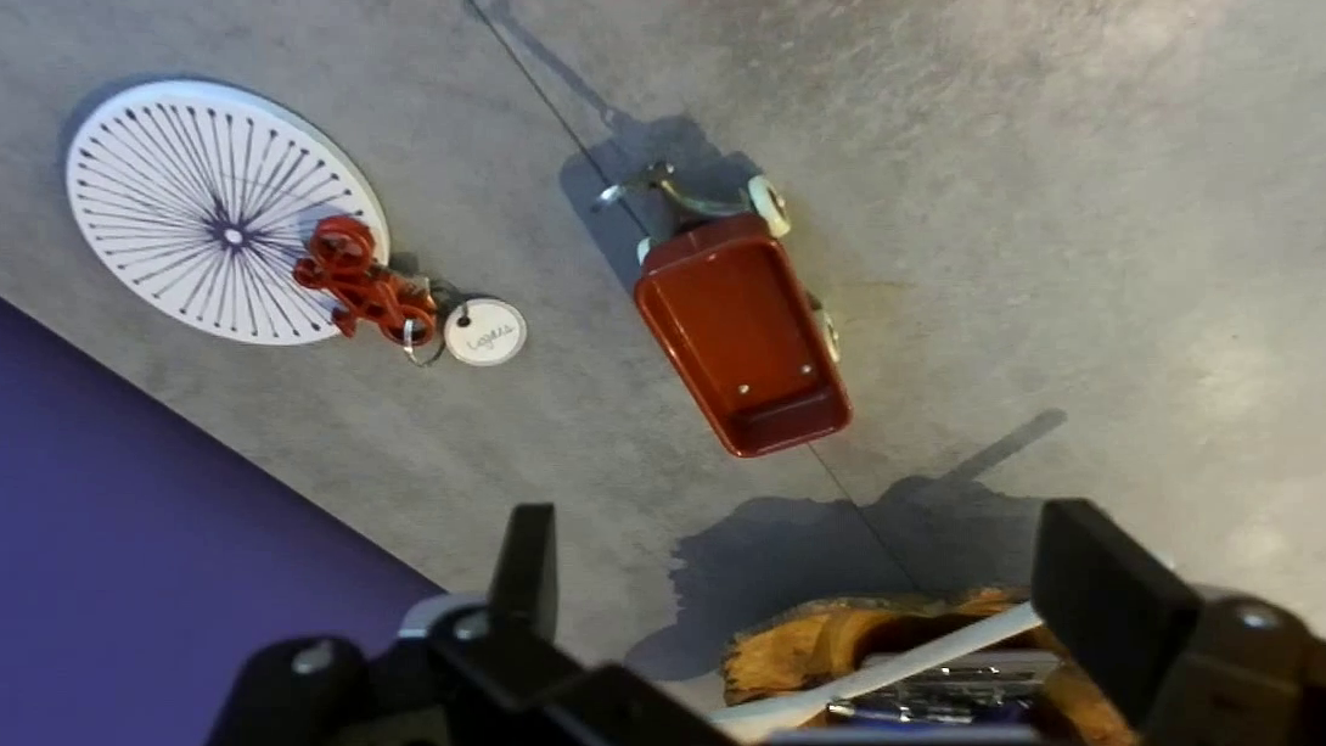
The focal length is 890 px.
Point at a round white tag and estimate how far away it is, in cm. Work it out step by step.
Location: (483, 329)
Edge pixels: (444, 332), (526, 332)
Size in pixels = 526 − 444 = 82 px
Real size ≈ 3.1 cm
Distance from the camera = focal length × real size ÷ size in pixels = 890 × 3.1 ÷ 82 = 33.6 cm
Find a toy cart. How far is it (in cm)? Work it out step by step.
Location: (737, 323)
Edge pixels: (684, 192), (789, 447)
Size in pixels = √((789 − 684)² + (447 − 192)²) = 276 px
Real size ≈ 10.2 cm
Distance from the camera = focal length × real size ÷ size in pixels = 890 × 10.2 ÷ 276 = 32.9 cm
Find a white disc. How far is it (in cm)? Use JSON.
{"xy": [208, 177], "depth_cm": 29.2}
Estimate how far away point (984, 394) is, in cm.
37.3
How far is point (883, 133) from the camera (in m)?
0.29
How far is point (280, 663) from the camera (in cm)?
10.6
